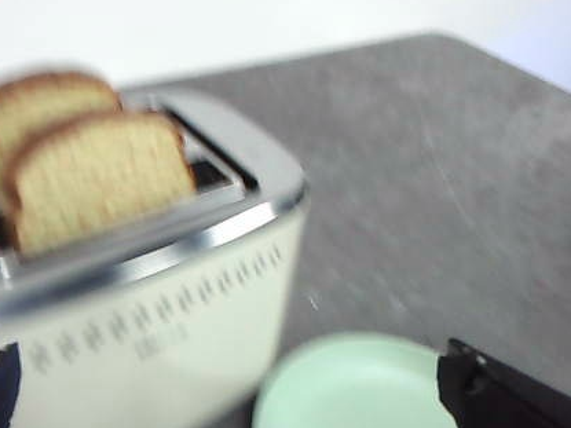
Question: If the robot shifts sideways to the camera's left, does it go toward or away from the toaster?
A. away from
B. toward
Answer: B.

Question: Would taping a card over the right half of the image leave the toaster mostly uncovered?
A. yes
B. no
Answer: A.

